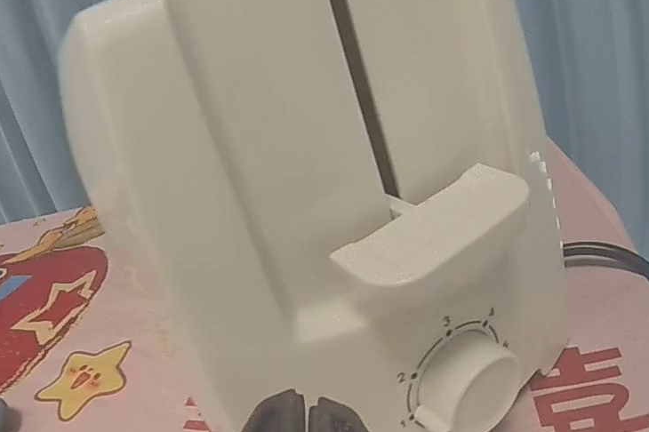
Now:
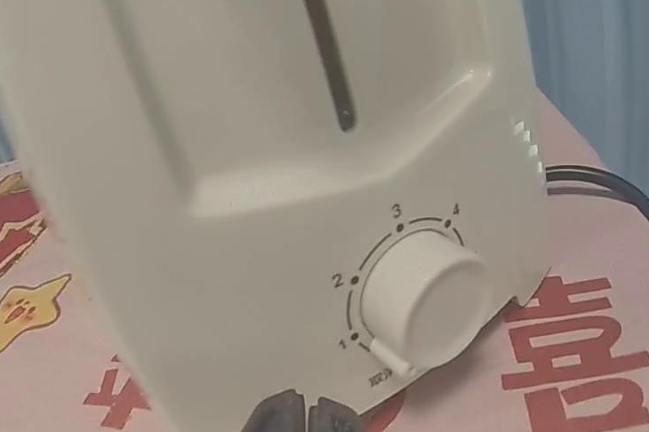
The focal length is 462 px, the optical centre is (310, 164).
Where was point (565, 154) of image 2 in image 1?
[583, 225]
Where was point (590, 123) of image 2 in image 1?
[607, 159]
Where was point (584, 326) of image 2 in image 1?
[597, 392]
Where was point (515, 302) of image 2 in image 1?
[539, 373]
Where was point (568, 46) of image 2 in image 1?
[583, 84]
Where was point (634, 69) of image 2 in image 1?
[648, 103]
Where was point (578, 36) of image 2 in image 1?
[592, 73]
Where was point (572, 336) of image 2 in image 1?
[587, 401]
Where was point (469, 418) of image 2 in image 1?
out of view
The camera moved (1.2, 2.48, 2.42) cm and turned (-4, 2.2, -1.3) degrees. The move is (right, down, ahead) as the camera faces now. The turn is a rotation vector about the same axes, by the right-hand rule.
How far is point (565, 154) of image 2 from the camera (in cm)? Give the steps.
Match in image 1: (583, 225)
Lens distortion: too large to triangulate
Depth by eye ~ 21.6 cm
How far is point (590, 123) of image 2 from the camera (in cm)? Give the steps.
Match in image 1: (607, 159)
Lens distortion: too large to triangulate
Depth by eye ~ 89.8 cm
